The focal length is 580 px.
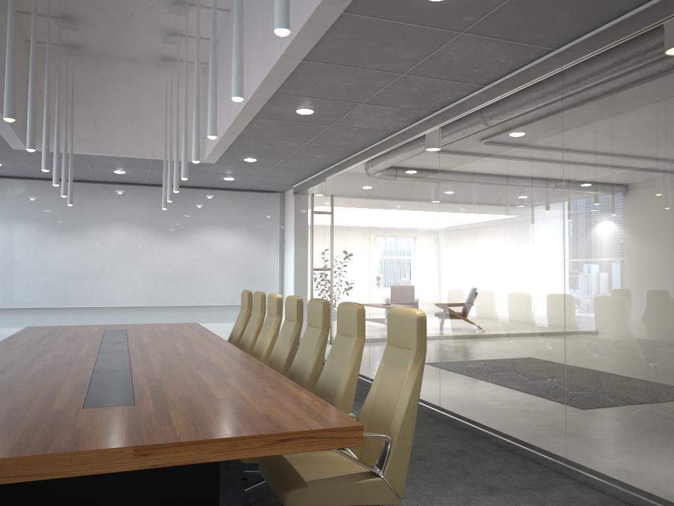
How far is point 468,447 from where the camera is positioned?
5.52 meters

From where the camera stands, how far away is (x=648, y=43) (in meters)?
4.07

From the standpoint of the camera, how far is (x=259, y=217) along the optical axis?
1290 centimetres

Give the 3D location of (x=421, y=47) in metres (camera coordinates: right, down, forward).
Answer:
(0.70, -1.70, 4.84)

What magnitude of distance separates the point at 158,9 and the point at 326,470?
20.7 ft

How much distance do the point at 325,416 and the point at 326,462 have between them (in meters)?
0.82

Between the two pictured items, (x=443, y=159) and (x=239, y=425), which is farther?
(x=443, y=159)

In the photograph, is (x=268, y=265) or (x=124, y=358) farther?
(x=268, y=265)

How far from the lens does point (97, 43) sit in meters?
8.52

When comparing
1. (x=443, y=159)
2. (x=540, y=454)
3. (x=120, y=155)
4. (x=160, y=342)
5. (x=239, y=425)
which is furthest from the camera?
(x=120, y=155)

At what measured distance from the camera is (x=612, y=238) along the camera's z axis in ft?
14.2

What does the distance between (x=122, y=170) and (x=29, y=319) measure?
3612mm

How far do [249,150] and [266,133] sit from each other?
1.14 metres

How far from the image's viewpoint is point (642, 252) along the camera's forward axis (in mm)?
4086

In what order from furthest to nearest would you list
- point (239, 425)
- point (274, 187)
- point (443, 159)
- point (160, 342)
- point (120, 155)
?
point (274, 187) > point (120, 155) > point (443, 159) > point (160, 342) > point (239, 425)

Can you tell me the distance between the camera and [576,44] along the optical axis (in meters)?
4.68

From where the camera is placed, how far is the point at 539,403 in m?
5.06

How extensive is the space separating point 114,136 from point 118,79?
2.99ft

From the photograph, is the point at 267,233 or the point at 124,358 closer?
the point at 124,358

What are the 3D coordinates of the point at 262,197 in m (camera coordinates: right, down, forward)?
(-1.64, -1.22, 12.94)

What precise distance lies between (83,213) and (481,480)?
973cm

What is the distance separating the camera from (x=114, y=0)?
719 centimetres

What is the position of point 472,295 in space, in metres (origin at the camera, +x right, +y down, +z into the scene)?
(1.41, 0.44, 6.04)
